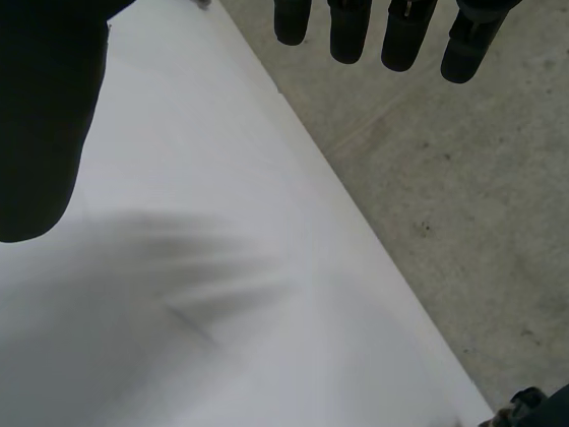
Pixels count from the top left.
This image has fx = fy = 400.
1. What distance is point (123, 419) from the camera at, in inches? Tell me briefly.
From where the picture was taken, point (123, 419) is about 6.6in away.
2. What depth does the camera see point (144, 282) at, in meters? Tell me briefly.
In camera coordinates, point (144, 282) has a depth of 0.220m.
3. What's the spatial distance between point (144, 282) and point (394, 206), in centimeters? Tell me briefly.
The vector from point (144, 282) to point (394, 206) has a length of 53.5cm.
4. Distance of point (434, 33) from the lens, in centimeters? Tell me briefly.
The z-distance from the camera to point (434, 33) is 65.7cm.
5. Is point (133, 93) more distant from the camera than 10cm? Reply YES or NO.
YES
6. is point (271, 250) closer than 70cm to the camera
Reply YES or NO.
YES
